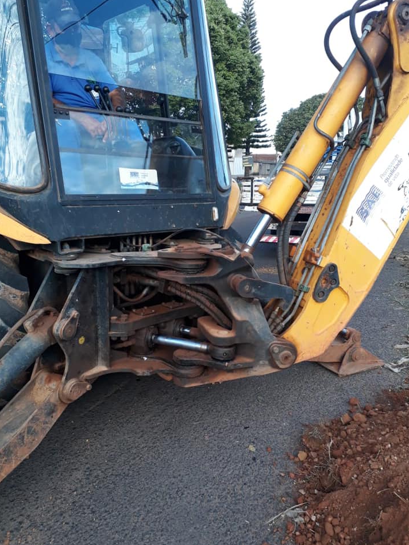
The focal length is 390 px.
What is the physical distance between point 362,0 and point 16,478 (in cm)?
353

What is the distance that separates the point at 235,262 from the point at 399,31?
172 cm

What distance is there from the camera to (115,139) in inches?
86.8

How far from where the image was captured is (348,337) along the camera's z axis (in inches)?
127

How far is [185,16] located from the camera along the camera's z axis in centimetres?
240

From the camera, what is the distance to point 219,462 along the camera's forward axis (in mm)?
2355

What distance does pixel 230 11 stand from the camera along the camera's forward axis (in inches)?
710

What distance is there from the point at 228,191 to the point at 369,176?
0.91 meters

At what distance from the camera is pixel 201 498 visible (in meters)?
2.11

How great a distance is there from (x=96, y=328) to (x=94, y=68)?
4.86 feet

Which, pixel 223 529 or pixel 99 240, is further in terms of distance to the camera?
pixel 99 240

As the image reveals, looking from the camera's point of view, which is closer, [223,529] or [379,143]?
[223,529]

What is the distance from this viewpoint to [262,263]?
6.92 meters

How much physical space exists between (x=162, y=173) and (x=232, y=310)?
940 mm

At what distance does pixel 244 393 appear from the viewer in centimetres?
302

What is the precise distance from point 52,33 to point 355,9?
5.90ft

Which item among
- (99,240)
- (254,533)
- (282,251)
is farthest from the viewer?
(282,251)

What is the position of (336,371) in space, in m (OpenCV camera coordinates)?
(1.08, 0.81, 3.21)

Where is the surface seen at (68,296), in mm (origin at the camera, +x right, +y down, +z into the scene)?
(-704, 125, 2031)

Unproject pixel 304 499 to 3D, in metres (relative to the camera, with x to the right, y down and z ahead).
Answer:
(0.53, 1.19, 2.05)

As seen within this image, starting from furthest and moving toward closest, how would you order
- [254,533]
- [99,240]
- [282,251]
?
[282,251] → [99,240] → [254,533]

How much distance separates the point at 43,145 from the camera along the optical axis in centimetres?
192

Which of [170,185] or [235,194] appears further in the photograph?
[235,194]
